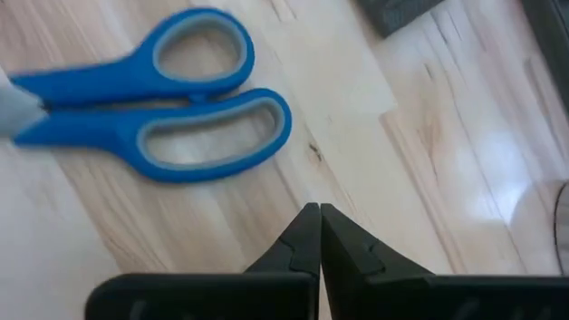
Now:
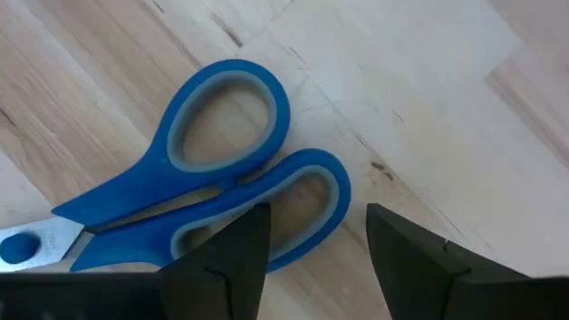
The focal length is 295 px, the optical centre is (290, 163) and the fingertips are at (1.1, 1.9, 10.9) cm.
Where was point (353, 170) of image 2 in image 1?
[297, 145]
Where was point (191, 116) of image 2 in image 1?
[177, 39]
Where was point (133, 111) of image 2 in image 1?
[133, 31]
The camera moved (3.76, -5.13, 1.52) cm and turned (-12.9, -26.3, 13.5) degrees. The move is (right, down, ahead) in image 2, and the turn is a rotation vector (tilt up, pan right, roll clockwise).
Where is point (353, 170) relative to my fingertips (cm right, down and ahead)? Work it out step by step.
In image 1: (297, 145)
Lens distortion: small
Without the rotation = (297, 145) rotated by (12.9, 26.3, -13.5) degrees = (433, 49)
Disparity in y = 49 - 170 = -121 px
Pixels from centre = 49 - 163 = -114 px
Depth = (focal length * move down - pixels from centre * move ahead) / disparity = (295 * (-5.13) - (-114) * 1.52) / (-121) = (-1513.35 - (-173.28)) / (-121) = -1340.07 / (-121) = 11.1 cm
Right of the camera = (x - centre x) * depth / focal length = (353 - 290) * 11.1 / 295 = 2.4 cm
Down from the camera = (y - centre y) * depth / focal length = (170 - 163) * 11.1 / 295 = 0.3 cm
From the fingertips = (right, down, depth) - fingertips = (2.4, 0.3, 11.1) - (1.1, 1.9, 10.9) = (1.3, -1.6, 0.2) cm
Between the fingers? maybe
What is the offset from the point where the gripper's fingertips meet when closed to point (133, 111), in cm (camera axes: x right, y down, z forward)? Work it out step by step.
In image 1: (133, 31)
Lens distortion: small
Without the rotation = (133, 31) rotated by (12.9, 26.3, -13.5) degrees = (240, -6)
Disparity in y = -6 - 111 = -117 px
Pixels from centre = -6 - 163 = -169 px
Depth = (focal length * move down - pixels from centre * move ahead) / disparity = (295 * (-5.13) - (-169) * 1.52) / (-117) = (-1513.35 - (-256.88)) / (-117) = -1256.47 / (-117) = 10.7 cm
Right of the camera = (x - centre x) * depth / focal length = (133 - 290) * 10.7 / 295 = -5.7 cm
Down from the camera = (y - centre y) * depth / focal length = (111 - 163) * 10.7 / 295 = -1.9 cm
From the fingertips = (right, down, depth) - fingertips = (-5.7, -1.9, 10.7) - (1.1, 1.9, 10.9) = (-6.8, -3.8, -0.2) cm
Between the fingers? no
